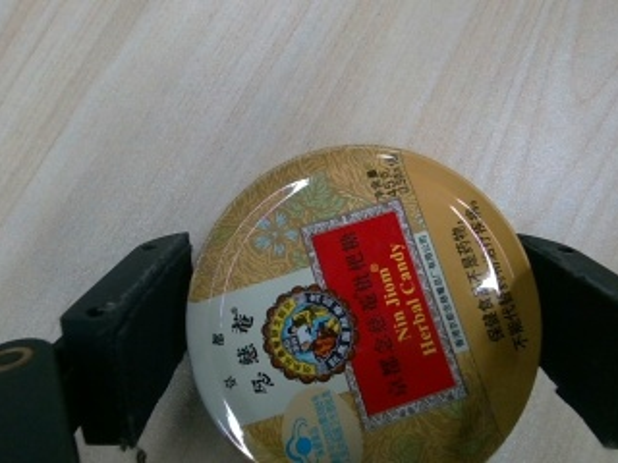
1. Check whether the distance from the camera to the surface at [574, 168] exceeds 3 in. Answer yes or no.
Yes.
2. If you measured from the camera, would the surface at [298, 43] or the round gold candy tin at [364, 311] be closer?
The round gold candy tin at [364, 311].
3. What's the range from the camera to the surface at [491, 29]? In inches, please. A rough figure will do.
5 in.
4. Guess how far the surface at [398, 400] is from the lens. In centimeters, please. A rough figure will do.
8 cm.
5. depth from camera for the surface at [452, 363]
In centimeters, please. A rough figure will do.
8 cm.
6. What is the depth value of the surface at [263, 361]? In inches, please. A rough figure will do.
3 in.
